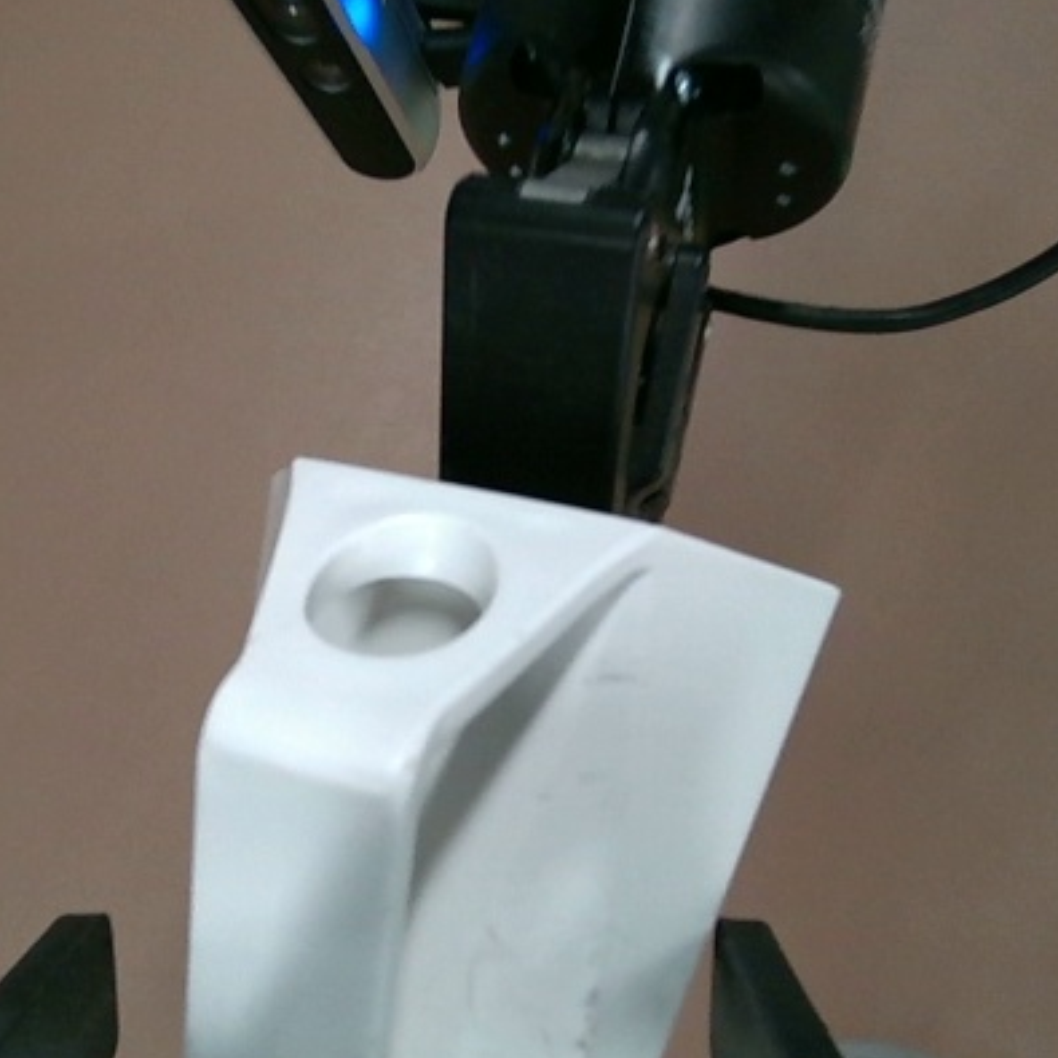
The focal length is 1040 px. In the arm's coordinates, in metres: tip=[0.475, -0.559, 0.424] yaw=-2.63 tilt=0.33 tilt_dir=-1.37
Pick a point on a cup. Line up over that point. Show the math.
Cup: pixel (496, 874)
Going straight down, the gripper lands at: (412, 982)
Offset right in the image: about 0.011 m
Offset up in the image: about 0.018 m
Image right, in the arm's axes = (cos(yaw), sin(yaw)) = (cos(-2.63), sin(-2.63)) = (-0.872, -0.490)
Image up, in the arm's axes = (-sin(yaw), cos(yaw)) = (0.490, -0.872)
Move = offset right * image right + offset up * image up = 0.011 * (-0.872, -0.490) + 0.018 * (0.490, -0.872) = (-0.001, -0.021) m
New position = tip + move = (0.475, -0.559) + (-0.001, -0.021) = (0.474, -0.580) m
Distance to move = sqrt((-0.001)^2 + (-0.021)^2) = 0.021 m
Already lined up (within 0.02 m)? 0.021 >= 0.02, so no
